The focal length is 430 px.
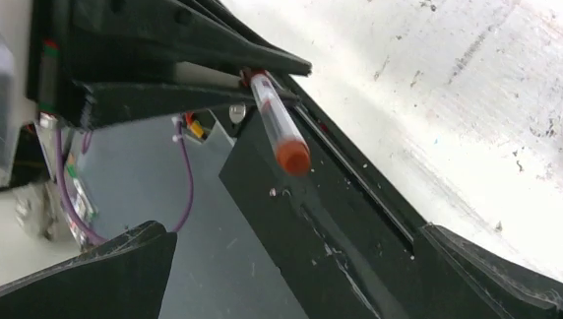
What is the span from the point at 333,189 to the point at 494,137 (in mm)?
153

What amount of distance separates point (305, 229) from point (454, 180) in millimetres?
161

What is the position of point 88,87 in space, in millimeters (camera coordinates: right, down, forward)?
(-76, -28, 172)

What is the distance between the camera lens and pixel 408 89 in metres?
0.341

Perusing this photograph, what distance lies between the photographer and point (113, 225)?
2.522 feet

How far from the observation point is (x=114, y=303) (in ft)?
0.328

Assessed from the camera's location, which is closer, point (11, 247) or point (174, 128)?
point (174, 128)

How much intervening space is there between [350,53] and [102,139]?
0.584 metres

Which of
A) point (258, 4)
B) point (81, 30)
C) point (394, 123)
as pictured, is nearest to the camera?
point (81, 30)

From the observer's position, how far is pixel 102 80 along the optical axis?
0.185 m

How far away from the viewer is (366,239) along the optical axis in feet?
1.211

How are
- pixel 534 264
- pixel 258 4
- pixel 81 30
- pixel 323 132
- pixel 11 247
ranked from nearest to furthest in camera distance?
pixel 81 30
pixel 534 264
pixel 323 132
pixel 258 4
pixel 11 247

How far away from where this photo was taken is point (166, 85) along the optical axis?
0.204m

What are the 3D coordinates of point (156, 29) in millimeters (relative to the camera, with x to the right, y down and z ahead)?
(-53, -55, 185)

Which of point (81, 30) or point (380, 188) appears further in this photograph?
point (380, 188)

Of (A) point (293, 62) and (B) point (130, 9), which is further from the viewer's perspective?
(A) point (293, 62)

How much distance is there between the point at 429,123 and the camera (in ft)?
1.075

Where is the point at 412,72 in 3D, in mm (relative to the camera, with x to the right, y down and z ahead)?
(105, -70, 339)

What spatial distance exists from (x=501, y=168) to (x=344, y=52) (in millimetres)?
174

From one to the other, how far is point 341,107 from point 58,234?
2.557 metres

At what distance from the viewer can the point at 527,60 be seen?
277mm

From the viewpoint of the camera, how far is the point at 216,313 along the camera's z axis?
533mm

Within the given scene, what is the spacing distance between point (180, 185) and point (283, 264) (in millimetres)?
222
